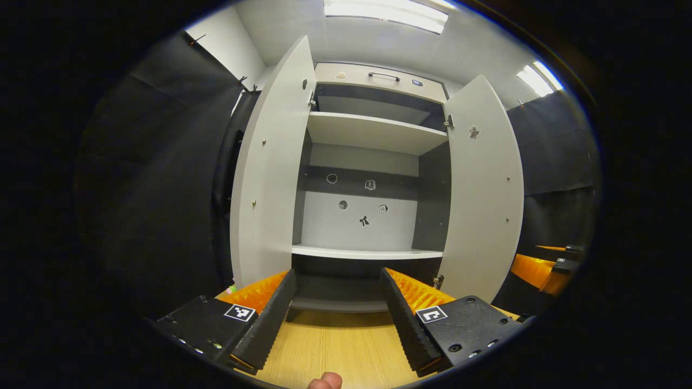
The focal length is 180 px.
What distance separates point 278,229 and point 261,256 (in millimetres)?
84

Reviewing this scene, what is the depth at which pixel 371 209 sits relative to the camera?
2.197ft

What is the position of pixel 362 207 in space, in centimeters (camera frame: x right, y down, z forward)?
(6.8, 4.2, 66.7)

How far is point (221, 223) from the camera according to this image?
68.8 centimetres

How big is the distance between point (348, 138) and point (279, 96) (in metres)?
0.381

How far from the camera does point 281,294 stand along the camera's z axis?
0.107m

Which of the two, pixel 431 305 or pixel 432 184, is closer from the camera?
pixel 431 305

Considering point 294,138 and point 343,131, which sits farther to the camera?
point 343,131

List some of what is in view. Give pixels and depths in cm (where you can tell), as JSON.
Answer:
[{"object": "cabinet", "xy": [367, 227], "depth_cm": 67.1}, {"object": "bench", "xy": [335, 346]}]

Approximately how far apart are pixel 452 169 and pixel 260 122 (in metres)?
0.476

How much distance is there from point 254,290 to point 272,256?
0.192 meters

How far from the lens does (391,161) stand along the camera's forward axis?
2.190ft

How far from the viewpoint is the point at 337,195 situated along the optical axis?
657mm

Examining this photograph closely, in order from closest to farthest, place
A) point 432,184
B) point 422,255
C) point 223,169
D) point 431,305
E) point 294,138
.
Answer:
point 431,305, point 294,138, point 422,255, point 432,184, point 223,169

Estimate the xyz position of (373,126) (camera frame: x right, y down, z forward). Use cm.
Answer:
(8.0, -23.0, 44.7)

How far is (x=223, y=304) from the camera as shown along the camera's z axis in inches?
2.41

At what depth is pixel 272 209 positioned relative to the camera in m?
0.269

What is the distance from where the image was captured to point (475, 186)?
32.1 centimetres
